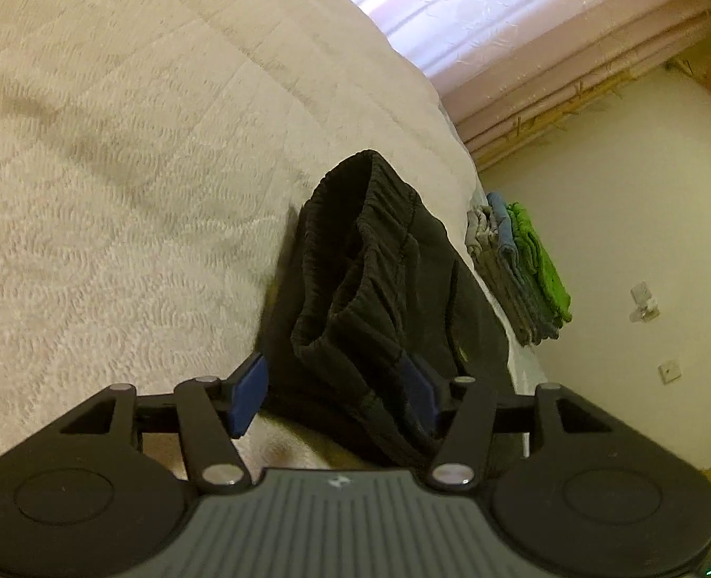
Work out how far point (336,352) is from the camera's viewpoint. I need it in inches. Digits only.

7

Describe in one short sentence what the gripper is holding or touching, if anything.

The gripper's open fingers are at the near edge of a dark garment, but it isn't clear whether they touch it.

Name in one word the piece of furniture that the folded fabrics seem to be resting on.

Bed

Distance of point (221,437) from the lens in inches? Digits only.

3

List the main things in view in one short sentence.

In view are a dark garment, a cream quilted bed cover, a stack of folded cloths, a pink curtain, a pale wall with fittings, and the gripper.

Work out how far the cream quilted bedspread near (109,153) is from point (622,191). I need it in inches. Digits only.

84

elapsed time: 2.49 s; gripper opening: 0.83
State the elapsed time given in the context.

2.49 s

